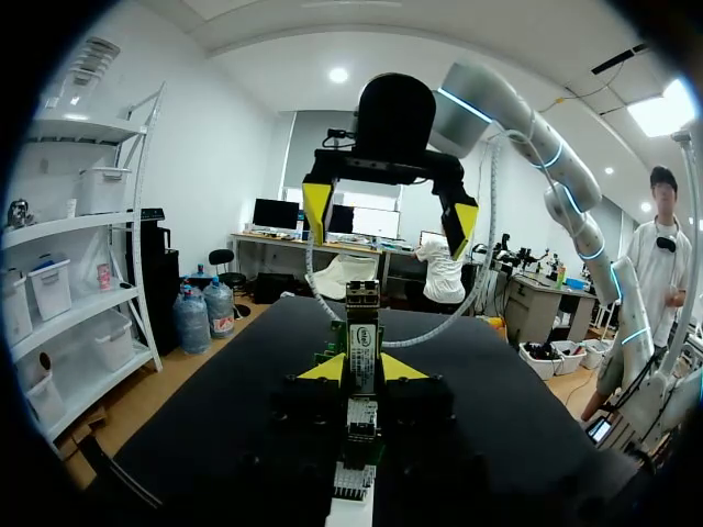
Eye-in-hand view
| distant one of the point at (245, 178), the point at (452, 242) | point at (245, 178) |
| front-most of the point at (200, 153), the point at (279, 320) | point at (279, 320) |
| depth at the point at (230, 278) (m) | 1.93 |
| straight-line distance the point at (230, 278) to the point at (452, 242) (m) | 2.21 |
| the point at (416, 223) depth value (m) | 2.93 |
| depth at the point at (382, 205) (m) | 2.95 |
